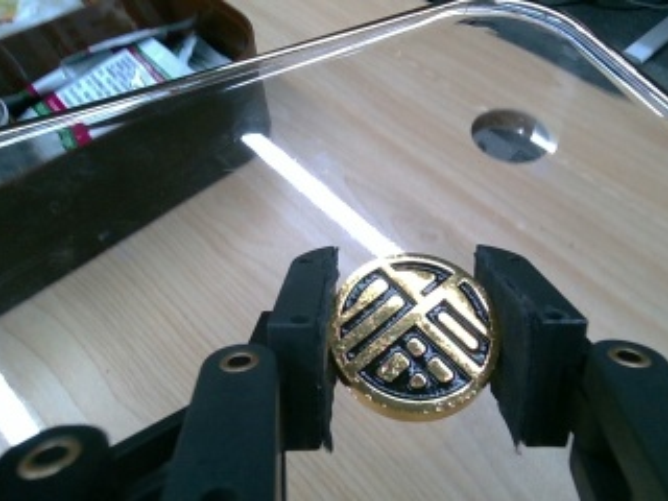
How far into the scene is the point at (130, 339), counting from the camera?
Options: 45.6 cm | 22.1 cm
22.1 cm

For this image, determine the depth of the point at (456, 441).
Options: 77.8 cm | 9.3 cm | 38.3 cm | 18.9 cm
18.9 cm

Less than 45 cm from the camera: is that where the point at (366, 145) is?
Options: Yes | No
Yes

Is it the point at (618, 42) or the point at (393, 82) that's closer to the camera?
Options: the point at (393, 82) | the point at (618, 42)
the point at (393, 82)

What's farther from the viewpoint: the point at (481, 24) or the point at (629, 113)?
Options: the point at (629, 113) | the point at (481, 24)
the point at (481, 24)

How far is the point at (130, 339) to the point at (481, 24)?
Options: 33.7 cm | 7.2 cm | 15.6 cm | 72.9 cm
33.7 cm

